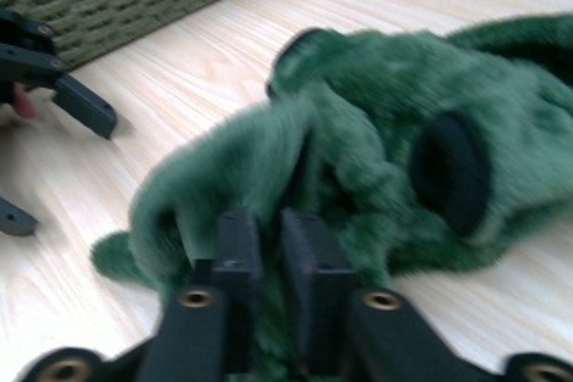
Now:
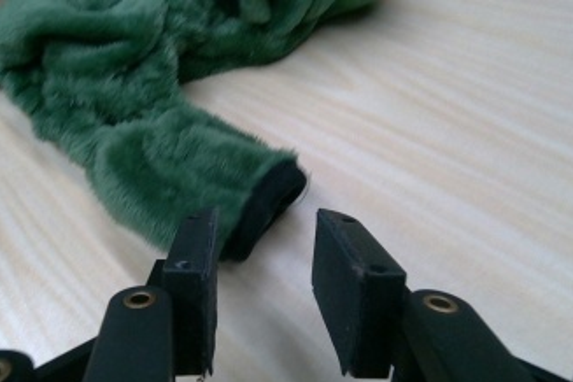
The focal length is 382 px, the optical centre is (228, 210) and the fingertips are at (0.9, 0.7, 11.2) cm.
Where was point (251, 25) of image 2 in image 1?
[453, 230]
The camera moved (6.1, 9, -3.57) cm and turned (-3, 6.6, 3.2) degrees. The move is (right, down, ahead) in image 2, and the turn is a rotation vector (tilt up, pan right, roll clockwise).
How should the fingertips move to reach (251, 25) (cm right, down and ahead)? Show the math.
Match in image 1: (453, 230)
Lens distortion: small
Corrected for the turn = (453, 230) rotated by (3, -6.6, -3.2) degrees = (397, 199)
Parallax in y = 199 - 25 = 174 px
Pixels from centre = 199 - 210 = -11 px
Depth = (focal length * move down - pixels from centre * move ahead) / parallax = (382 * 9 - (-11) * (-3.57)) / 174 = (3438 - 39.27) / 174 = 3398.73 / 174 = 19.5 cm
Right of the camera = (x - centre x) * depth / focal length = (251 - 228) * 19.5 / 382 = 1.2 cm
Down from the camera = (y - centre y) * depth / focal length = (25 - 210) * 19.5 / 382 = -9.4 cm
Offset = (right, down, depth) - fingertips = (1.2, -9.4, 19.5) - (0.9, 0.7, 11.2) = (0.3, -10.1, 8.3) cm
Would closing now pinch that exact spot? no
